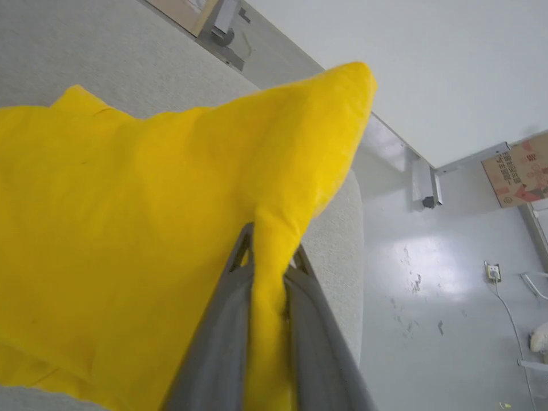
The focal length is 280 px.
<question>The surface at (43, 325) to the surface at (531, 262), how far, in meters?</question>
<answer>About 2.870 m.</answer>
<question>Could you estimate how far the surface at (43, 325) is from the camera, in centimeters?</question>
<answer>Somewhere near 12.5 cm.</answer>
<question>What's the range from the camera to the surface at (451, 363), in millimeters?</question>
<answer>The camera is 1144 mm from the surface at (451, 363).</answer>
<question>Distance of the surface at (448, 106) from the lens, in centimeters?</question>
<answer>It's about 103.7 cm away.</answer>
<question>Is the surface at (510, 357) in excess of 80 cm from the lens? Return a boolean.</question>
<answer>True</answer>
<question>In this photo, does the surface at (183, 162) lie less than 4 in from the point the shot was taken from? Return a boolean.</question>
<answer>False</answer>
